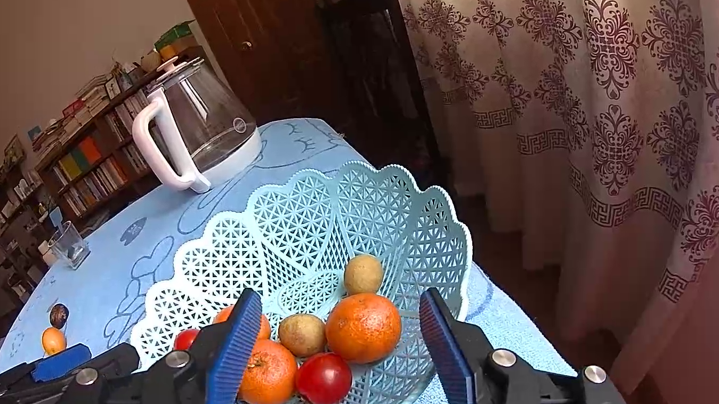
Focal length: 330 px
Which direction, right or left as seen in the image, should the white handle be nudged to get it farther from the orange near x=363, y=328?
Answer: Left
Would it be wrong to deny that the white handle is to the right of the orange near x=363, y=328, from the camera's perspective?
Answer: No
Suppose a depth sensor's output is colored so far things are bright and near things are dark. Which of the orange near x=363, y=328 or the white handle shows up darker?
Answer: The orange
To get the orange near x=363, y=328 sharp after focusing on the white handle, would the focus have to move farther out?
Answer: No
